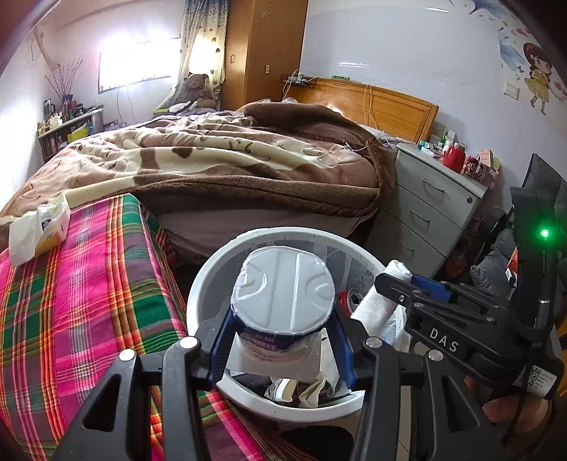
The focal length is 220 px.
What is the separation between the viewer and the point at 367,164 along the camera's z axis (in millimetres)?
743

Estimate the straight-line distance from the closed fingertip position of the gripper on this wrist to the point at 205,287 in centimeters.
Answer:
12.2

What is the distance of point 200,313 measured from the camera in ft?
0.648

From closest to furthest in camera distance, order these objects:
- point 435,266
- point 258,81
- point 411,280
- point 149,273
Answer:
point 411,280 < point 149,273 < point 435,266 < point 258,81

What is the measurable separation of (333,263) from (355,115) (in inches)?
53.05

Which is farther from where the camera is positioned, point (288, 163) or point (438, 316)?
point (288, 163)

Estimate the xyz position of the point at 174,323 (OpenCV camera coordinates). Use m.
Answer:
(-0.104, 0.077, 0.185)

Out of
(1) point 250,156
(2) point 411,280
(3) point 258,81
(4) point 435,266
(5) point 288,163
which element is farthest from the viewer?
(3) point 258,81

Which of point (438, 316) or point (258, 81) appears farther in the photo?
point (258, 81)

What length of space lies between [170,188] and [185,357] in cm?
43.4

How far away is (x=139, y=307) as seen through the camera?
186 mm

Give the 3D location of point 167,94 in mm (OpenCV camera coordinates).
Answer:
(-1303, -1730, 1814)

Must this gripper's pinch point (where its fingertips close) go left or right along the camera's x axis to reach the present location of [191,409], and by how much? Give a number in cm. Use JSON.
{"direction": "left", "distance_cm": 2.5}

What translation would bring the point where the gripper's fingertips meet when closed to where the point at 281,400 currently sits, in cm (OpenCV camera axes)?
(0.1, 9.5, 1.8)

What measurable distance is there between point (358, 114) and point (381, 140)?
54.0 cm

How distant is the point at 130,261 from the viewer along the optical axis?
228mm

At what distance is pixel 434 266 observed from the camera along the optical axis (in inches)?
29.15

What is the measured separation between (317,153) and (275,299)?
2.611 feet

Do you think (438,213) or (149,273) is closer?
(149,273)

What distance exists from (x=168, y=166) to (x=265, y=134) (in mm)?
418

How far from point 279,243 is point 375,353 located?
9.56 inches

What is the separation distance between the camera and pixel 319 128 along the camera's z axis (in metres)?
0.935

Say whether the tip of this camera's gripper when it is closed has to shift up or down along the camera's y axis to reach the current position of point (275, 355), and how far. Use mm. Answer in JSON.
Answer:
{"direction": "down", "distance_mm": 23}

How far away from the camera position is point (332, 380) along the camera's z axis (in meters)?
0.197

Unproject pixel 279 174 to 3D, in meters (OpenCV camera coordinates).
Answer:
(-0.004, -0.200, 0.603)

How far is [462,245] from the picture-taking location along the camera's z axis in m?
0.722

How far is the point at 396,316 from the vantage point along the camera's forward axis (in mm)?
218
